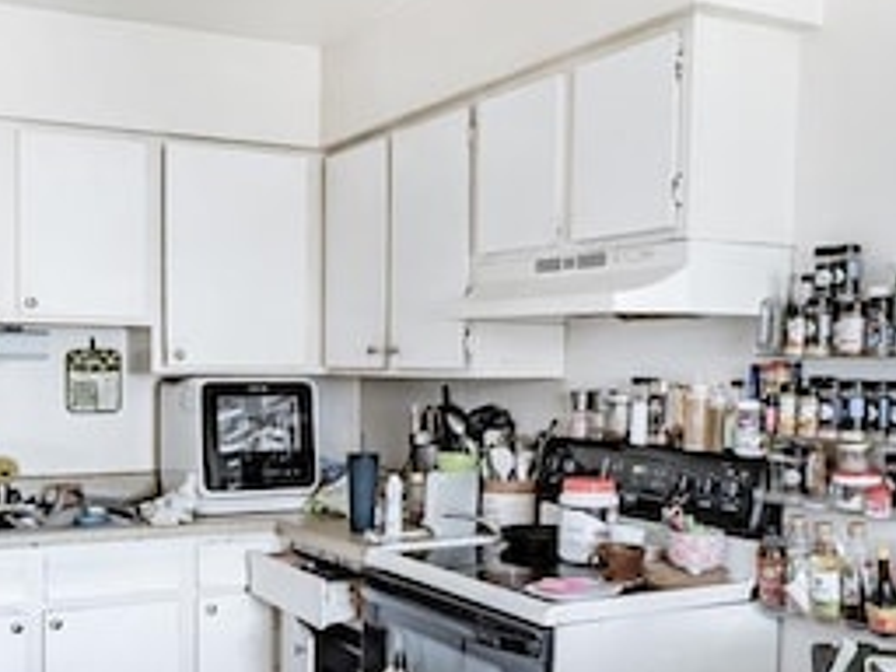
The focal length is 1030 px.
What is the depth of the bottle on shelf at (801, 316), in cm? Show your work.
Edges: (804, 275), (794, 357)
Actual size ~ 17.9 cm
Size in pixels = sqrt((804 - 794)**2 + (357 - 275)**2) = 83 px
Depth = focal length * actual size / size in pixels = 1030 * 17.9 / 83 = 222.1 cm
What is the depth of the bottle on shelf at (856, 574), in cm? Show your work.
Edges: (855, 519), (854, 624)
Actual size ~ 21.8 cm
Size in pixels = sqrt((855 - 854)**2 + (624 - 519)**2) = 105 px
Depth = focal length * actual size / size in pixels = 1030 * 21.8 / 105 = 213.8 cm
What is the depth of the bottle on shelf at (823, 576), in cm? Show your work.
Edges: (826, 520), (825, 620)
Actual size ~ 20.8 cm
Size in pixels = sqrt((826 - 825)**2 + (620 - 520)**2) = 100 px
Depth = focal length * actual size / size in pixels = 1030 * 20.8 / 100 = 214.2 cm
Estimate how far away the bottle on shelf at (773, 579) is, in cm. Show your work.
Edges: (773, 536), (770, 611)
Actual size ~ 16.5 cm
Size in pixels = sqrt((773 - 770)**2 + (611 - 536)**2) = 75 px
Depth = focal length * actual size / size in pixels = 1030 * 16.5 / 75 = 226.6 cm
